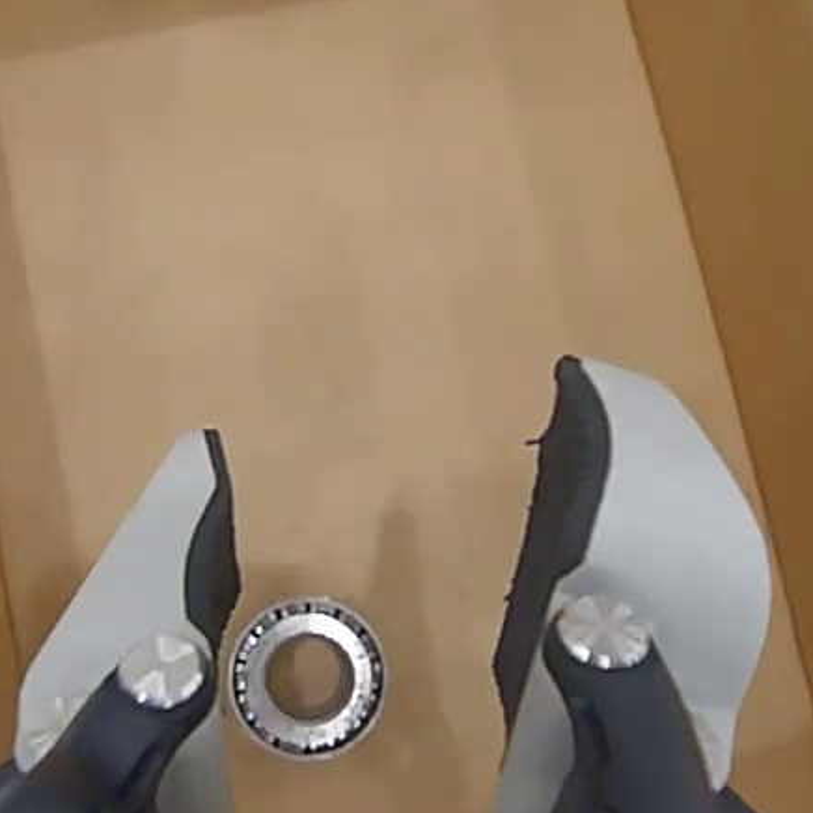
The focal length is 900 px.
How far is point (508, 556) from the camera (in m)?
0.231
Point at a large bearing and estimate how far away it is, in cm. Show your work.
Location: (304, 620)
Opposite edges: (307, 599), (307, 757)
Size in pixels = 757 - 599 = 158 px
Physical size ~ 3.8 cm
Depth = focal length * physical size / size in pixels = 900 * 3.8 / 158 = 21.6 cm
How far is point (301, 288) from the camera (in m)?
0.238
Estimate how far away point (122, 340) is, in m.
0.235
